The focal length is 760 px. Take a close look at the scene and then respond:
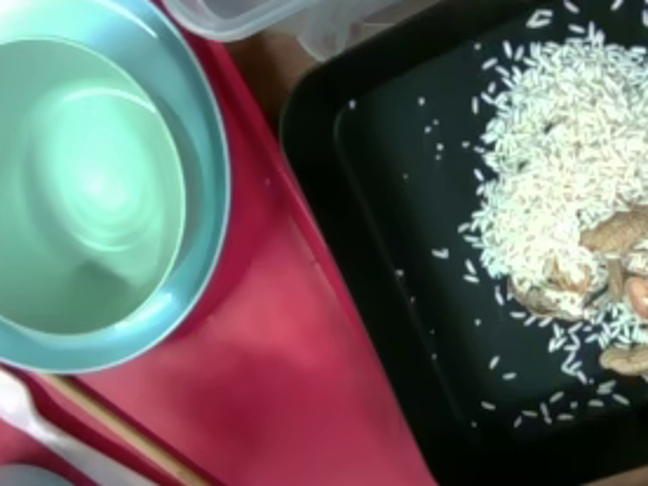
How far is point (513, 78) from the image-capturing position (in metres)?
0.306

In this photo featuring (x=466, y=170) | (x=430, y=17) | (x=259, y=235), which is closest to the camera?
(x=430, y=17)

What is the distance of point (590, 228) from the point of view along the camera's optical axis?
294 millimetres

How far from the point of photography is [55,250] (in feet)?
1.207

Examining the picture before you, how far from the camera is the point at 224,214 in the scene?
327 millimetres

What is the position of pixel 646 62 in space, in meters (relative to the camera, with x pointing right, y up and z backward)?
(0.125, 0.069, -0.289)

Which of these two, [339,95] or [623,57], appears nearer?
[623,57]

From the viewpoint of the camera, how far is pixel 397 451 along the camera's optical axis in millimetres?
342

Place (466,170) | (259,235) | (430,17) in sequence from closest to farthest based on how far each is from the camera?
1. (430,17)
2. (466,170)
3. (259,235)

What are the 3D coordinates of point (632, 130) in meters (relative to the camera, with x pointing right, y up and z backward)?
(0.119, 0.043, -0.288)

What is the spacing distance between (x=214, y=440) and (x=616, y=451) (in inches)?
7.38

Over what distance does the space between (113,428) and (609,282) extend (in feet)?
0.804

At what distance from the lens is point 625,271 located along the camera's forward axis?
0.976ft

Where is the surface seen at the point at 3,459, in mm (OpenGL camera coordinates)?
(-168, -115, -408)

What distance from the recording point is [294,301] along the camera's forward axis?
347 millimetres

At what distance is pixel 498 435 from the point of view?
32.7cm

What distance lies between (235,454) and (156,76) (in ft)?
0.580

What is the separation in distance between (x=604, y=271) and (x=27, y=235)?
257 millimetres

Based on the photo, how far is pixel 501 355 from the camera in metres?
0.322

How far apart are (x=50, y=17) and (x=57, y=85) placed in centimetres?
2.9

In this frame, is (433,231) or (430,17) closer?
(430,17)

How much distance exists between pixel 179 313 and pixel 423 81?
0.145 metres
